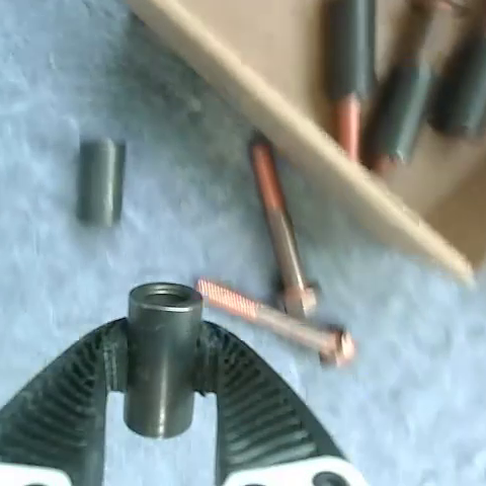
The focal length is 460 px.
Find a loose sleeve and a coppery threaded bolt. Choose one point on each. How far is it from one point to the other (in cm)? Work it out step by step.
Loose sleeve: at (100, 181), depth ≈ 17.6 cm
Coppery threaded bolt: at (282, 238), depth ≈ 18.9 cm
Gap across the image ≈ 7.6 cm
Depth gap = 18.9 - 17.6 = 1.3 cm
Total distance = sqrt(gap across the image^2 + depth gap^2) = sqrt(7.6^2 + 1.3^2) = 7.7 cm
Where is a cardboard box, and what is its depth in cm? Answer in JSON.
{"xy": [298, 133], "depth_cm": 14.1}
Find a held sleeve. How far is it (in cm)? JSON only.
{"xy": [161, 396], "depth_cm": 10.7}
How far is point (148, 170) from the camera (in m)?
0.190
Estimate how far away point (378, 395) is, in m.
0.215
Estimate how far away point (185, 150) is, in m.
0.188
